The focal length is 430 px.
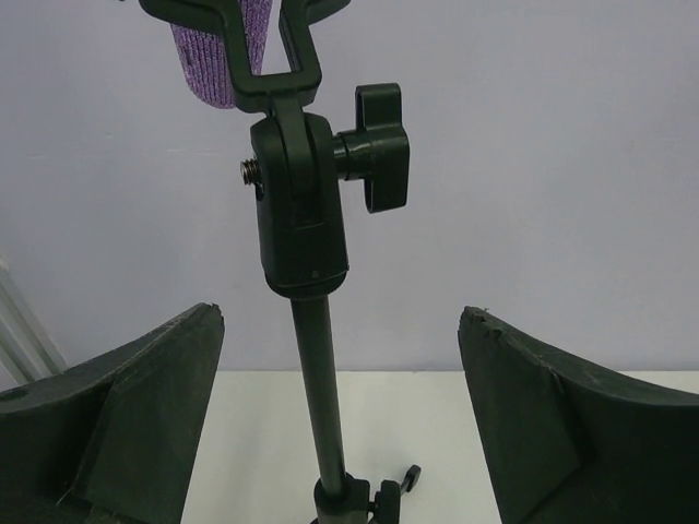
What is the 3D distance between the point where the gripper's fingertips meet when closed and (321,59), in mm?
185

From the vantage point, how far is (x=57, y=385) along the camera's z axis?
0.258ft

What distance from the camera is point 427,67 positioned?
265 mm

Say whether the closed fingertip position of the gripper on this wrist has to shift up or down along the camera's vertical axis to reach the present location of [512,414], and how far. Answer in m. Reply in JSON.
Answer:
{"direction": "down", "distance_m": 0.018}

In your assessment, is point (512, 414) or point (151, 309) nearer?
point (512, 414)

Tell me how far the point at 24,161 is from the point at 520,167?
357 millimetres

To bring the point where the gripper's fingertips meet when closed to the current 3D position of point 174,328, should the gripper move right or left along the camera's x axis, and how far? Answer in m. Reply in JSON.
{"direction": "left", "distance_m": 0.045}

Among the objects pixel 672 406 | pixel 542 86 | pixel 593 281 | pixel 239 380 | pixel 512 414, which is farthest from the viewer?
pixel 239 380

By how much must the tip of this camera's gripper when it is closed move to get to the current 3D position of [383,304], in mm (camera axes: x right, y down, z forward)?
(33, 17, 230)

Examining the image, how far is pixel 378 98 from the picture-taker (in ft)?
0.309

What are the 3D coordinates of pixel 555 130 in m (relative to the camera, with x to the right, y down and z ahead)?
(0.138, -0.090, 0.286)

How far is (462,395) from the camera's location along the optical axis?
1.318ft

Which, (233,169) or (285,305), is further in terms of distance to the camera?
(285,305)

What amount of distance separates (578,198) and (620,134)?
0.164 feet

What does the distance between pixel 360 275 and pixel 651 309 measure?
10.21 inches

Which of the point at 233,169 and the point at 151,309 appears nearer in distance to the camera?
the point at 233,169

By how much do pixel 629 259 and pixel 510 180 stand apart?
13.0 centimetres

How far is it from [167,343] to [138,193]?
0.254m

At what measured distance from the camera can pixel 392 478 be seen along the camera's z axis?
0.342 metres

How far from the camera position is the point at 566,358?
96mm

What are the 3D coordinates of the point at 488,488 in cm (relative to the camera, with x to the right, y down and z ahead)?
(10.8, 17.6, 33.3)

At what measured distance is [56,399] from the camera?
7.0 cm

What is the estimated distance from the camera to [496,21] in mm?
249

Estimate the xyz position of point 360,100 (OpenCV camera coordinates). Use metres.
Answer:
(0.002, -0.036, 0.094)

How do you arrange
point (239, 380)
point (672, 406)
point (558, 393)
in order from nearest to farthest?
point (672, 406), point (558, 393), point (239, 380)

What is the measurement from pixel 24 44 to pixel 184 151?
0.355ft

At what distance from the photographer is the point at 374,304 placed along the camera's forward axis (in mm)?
380
